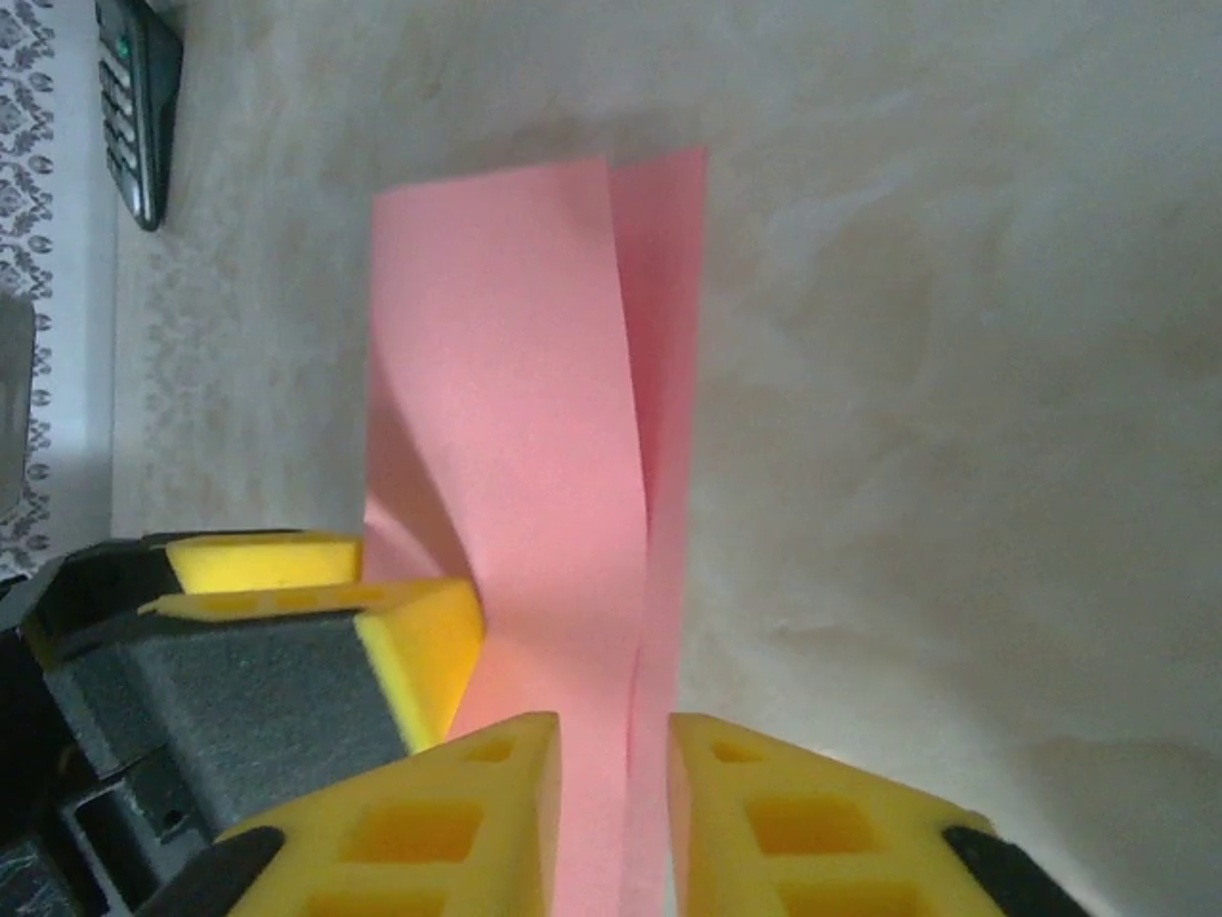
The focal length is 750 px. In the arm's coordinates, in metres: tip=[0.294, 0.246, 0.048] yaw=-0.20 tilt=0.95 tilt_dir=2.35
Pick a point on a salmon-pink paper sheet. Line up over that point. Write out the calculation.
Salmon-pink paper sheet: at (537, 291)
Where the gripper would land: (797, 693)
Error right in the picture: about -0.057 m
Error up in the picture: about 0.073 m
Picture right, in the arm's axes = (cos(yaw), sin(yaw)) = (cos(-0.20), sin(-0.20)) = (0.980, -0.199)
Picture up, in the arm's axes = (-sin(yaw), cos(yaw)) = (0.199, 0.980)
Move = error right * picture right + error up * picture up = -0.057 * (0.980, -0.199) + 0.073 * (0.199, 0.980) = (-0.041, 0.083) m
Target = tip + move = (0.294, 0.246) + (-0.041, 0.083) = (0.253, 0.329) m
Distance to move = sqrt((-0.041)^2 + 0.083^2) = 0.093 m
Lined up before moving (within 0.02 m)? 0.093 >= 0.02, so no
